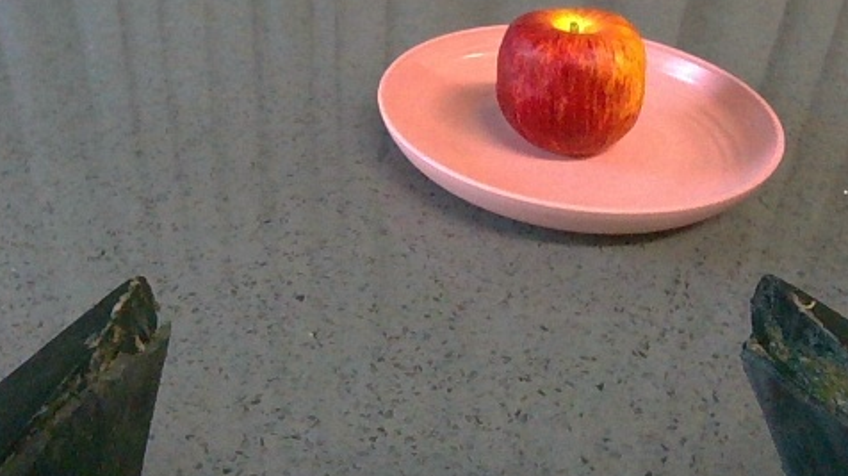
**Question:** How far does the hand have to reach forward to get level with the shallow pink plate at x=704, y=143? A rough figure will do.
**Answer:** 23cm

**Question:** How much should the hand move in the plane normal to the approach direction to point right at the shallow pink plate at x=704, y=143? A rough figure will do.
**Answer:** Right: 16cm and down: 11cm

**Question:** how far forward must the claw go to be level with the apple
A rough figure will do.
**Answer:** 21cm

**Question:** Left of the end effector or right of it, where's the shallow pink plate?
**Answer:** Right

